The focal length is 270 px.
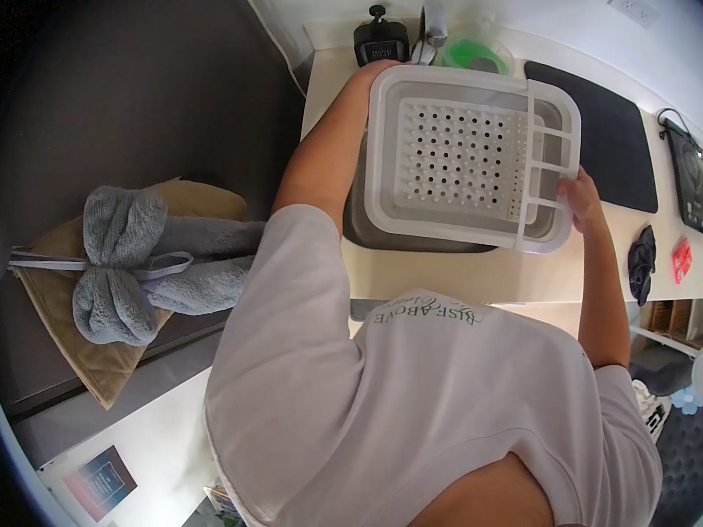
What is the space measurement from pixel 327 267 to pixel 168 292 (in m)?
0.138

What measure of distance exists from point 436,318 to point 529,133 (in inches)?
12.60

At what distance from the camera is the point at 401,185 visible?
1.582 feet

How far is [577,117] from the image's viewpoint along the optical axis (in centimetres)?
25.8

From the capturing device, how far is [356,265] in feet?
1.659

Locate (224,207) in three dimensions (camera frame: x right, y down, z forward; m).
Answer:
(-0.152, -0.067, 0.291)

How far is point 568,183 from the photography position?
0.282 meters

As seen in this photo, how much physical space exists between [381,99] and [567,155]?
308 millimetres

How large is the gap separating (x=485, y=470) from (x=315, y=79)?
693 mm

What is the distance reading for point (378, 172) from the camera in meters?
0.416

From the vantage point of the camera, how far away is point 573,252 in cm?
40.4

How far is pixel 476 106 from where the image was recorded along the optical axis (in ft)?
1.261

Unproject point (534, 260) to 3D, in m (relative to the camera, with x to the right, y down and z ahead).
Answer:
(0.349, -0.009, 0.433)

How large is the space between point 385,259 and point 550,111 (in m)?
0.411

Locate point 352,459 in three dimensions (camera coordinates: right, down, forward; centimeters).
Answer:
(-0.2, 10.5, 11.8)

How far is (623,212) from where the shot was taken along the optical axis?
1.279ft

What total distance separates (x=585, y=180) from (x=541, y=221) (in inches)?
4.84

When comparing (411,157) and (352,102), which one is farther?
(411,157)

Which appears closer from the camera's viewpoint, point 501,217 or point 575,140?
point 575,140

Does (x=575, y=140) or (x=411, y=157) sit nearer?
(x=575, y=140)

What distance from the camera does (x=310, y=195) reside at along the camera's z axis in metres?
0.292
